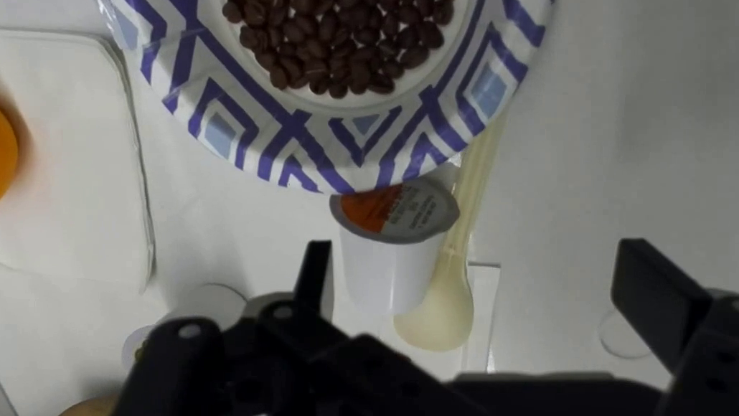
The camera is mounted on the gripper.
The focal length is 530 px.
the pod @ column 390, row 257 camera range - 0.188 m.
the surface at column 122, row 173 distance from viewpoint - 0.257 m.
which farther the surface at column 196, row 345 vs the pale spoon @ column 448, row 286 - The pale spoon @ column 448, row 286.
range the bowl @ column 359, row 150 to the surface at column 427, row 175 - 0.040 m.
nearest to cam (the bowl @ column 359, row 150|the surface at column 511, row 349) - The bowl @ column 359, row 150.
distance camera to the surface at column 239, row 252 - 0.261 m.
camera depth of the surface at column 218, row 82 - 0.201 m.
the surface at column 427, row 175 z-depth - 0.222 m.
